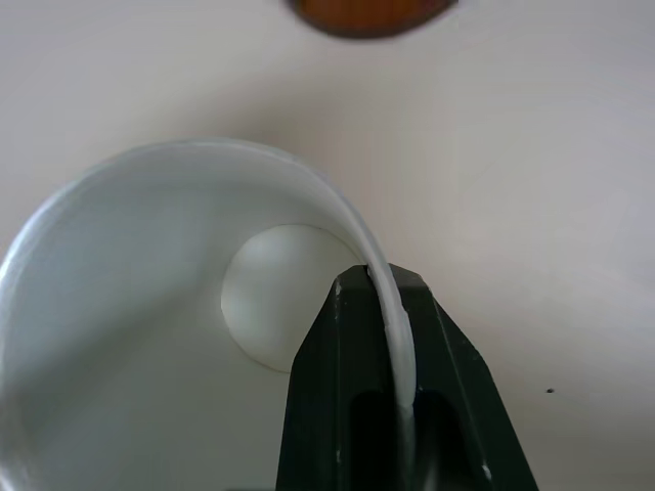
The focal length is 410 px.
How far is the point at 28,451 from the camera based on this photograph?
0.236 feet

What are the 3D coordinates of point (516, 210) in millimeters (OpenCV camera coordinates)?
(76, -15, 161)

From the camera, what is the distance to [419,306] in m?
0.069

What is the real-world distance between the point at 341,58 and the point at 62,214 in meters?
0.152

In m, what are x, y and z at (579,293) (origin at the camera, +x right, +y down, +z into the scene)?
(0.096, 0.018, 0.152)

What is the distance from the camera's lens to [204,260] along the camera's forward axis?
0.405 ft

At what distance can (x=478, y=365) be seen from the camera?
62mm

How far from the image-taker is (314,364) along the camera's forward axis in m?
0.062

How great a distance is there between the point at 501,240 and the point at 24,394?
15.7cm

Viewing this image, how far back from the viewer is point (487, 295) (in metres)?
0.162

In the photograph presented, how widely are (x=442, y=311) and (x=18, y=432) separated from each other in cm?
7.9

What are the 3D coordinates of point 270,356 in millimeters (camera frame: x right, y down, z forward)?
(-19, 36, 132)

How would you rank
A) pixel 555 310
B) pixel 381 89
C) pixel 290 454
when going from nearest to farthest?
pixel 290 454
pixel 555 310
pixel 381 89

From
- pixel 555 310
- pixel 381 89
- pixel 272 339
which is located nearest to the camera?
pixel 272 339

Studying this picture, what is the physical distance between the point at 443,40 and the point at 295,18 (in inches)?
2.91

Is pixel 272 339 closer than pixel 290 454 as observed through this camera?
No

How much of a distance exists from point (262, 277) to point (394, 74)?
112 mm

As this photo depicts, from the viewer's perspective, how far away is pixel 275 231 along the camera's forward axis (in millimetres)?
132

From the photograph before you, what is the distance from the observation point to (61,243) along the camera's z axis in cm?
7.5

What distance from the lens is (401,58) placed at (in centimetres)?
17.9

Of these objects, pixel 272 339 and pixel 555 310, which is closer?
pixel 272 339

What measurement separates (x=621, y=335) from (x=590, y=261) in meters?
0.029

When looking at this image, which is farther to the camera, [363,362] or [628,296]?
[628,296]
